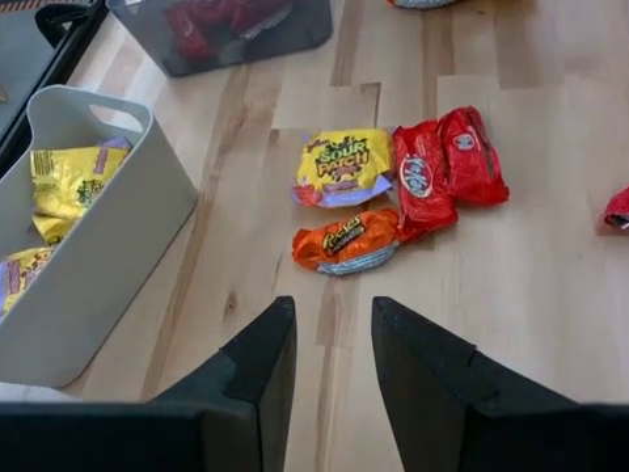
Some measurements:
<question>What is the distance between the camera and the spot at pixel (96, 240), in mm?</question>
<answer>249</answer>
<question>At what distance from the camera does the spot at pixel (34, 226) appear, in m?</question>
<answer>0.340</answer>
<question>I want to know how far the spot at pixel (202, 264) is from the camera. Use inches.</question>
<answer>11.8</answer>
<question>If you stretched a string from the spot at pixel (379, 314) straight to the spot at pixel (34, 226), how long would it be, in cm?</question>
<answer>34.7</answer>
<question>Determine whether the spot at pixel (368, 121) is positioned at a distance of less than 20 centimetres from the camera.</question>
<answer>no</answer>
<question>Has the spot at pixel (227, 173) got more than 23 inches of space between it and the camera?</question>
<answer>no</answer>
